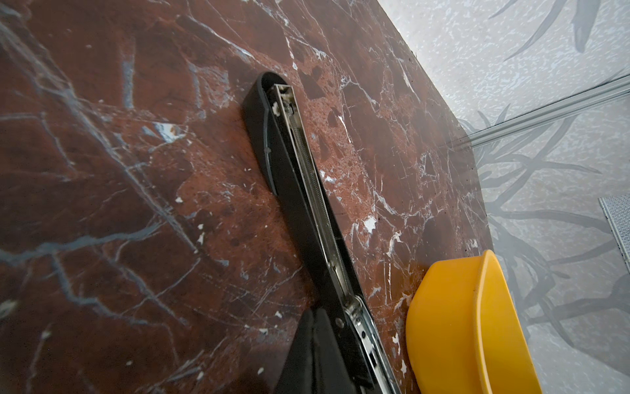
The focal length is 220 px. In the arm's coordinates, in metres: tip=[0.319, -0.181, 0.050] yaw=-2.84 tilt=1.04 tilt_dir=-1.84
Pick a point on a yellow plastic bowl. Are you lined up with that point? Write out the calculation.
Yellow plastic bowl: pixel (467, 345)
Spot straight below the gripper: (261, 315)
Gap right in the picture ≈ 0.143 m
Gap up in the picture ≈ -0.027 m
Picture right, in the arm's axes = (cos(yaw), sin(yaw)) = (cos(-2.84), sin(-2.84)) = (-0.955, -0.297)
Picture up, in the arm's axes = (-sin(yaw), cos(yaw)) = (0.297, -0.955)
Move = gap right * picture right + gap up * picture up = 0.143 * (-0.955, -0.297) + (-0.027) * (0.297, -0.955) = (-0.145, -0.017) m
New position = tip + move = (0.319, -0.181) + (-0.145, -0.017) = (0.174, -0.198) m
Length of the move = sqrt((-0.145)^2 + (-0.017)^2) = 0.146 m
Lined up (within 0.02 m)? 0.146 >= 0.02, so no
